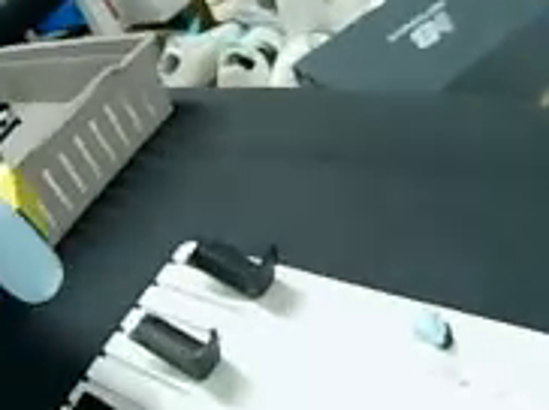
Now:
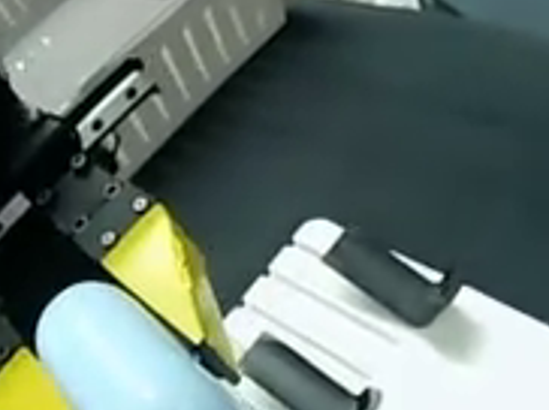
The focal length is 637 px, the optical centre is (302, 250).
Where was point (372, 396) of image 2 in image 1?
[215, 340]
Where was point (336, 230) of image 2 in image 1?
[195, 244]
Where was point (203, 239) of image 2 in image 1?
[113, 272]
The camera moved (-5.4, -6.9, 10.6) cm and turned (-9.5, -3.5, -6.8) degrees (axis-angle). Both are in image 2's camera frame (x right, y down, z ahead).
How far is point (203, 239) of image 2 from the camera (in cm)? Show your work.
In image 1: (113, 272)
Lens distortion: too large to triangulate
Depth ≈ 35.4 cm
